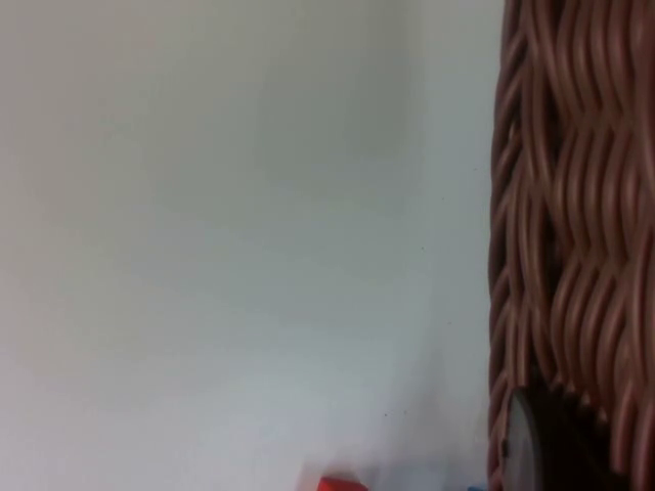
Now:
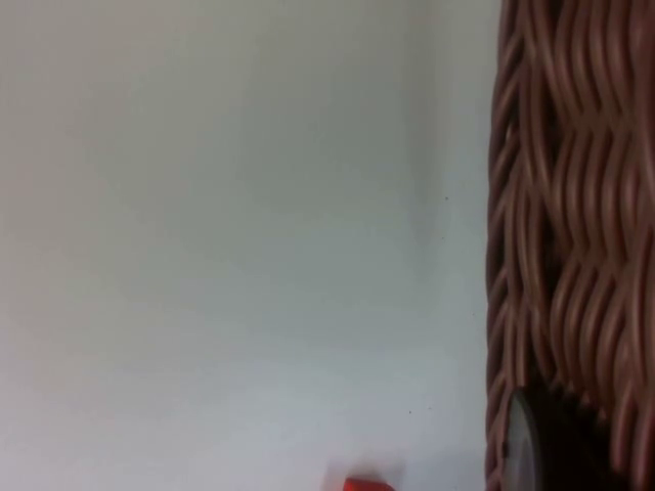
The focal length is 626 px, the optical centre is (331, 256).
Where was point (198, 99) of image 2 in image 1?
[189, 107]
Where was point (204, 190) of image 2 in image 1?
[192, 193]
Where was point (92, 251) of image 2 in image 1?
[83, 247]
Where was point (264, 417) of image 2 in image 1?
[244, 414]
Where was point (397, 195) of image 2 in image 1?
[378, 204]
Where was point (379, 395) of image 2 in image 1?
[356, 396]
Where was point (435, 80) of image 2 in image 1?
[416, 96]
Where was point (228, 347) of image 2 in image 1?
[211, 344]
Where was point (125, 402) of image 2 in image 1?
[109, 394]
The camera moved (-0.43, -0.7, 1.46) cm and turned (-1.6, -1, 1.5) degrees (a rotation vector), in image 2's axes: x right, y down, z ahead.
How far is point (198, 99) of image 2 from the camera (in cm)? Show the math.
In image 1: (189, 107)
Lens distortion: small
With the camera's turn undone = (189, 107) rotated by (1.6, 1, -1.5) degrees = (195, 93)
Shift in y = 93 - 99 = -6 px, too small to triangulate
Depth ≈ 29.3 cm
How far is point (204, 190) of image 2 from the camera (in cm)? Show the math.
In image 1: (192, 193)
Lens distortion: small
With the camera's turn undone = (192, 193) rotated by (1.6, 1, -1.5) degrees = (201, 179)
Shift in y = 179 - 190 = -11 px
Pixels from centre = 179 - 256 = -77 px
Depth = (focal length * move down - pixels from centre * move ahead) / shift = (626 * (-0.7) - (-77) * 1.46) / (-11) = (-438.2 - (-112.42)) / (-11) = -325.78 / (-11) = 29.6 cm
